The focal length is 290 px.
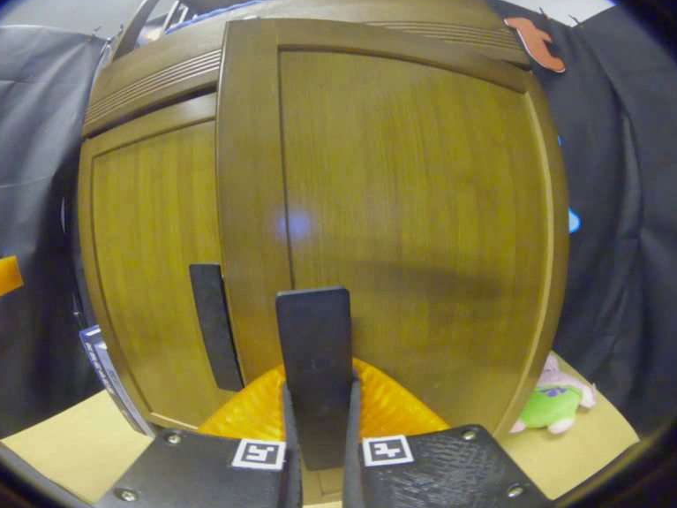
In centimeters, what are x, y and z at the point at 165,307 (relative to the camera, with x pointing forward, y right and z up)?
(26.4, -18.8, -6.8)

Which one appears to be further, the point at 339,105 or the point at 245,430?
the point at 339,105

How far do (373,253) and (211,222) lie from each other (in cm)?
16.0

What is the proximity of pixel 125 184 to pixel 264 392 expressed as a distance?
29.8 centimetres

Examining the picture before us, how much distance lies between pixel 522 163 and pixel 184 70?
34.9 cm

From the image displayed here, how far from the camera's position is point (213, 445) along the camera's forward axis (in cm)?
6.1

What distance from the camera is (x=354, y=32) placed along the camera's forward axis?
13.3 centimetres

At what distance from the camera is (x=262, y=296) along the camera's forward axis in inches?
5.66

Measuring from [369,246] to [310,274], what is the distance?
0.127 feet

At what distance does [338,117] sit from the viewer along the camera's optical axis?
5.76 inches

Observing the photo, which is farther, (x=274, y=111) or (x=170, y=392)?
(x=170, y=392)

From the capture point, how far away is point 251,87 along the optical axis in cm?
12.5

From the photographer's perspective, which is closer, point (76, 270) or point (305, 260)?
point (305, 260)

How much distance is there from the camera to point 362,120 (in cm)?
15.0

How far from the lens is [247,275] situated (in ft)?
0.46

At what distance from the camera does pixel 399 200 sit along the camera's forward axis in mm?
165

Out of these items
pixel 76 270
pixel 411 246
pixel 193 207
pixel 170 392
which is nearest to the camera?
pixel 411 246

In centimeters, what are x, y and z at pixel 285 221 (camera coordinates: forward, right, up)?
(14.5, -2.8, 1.9)

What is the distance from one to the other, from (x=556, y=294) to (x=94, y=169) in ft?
1.84

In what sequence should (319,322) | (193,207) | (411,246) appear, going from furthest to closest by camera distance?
(193,207) → (411,246) → (319,322)

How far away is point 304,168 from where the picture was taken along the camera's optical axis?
0.477 ft

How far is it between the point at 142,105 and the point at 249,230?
0.26 m

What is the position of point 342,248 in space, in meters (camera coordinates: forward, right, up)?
(0.158, 0.003, 0.003)
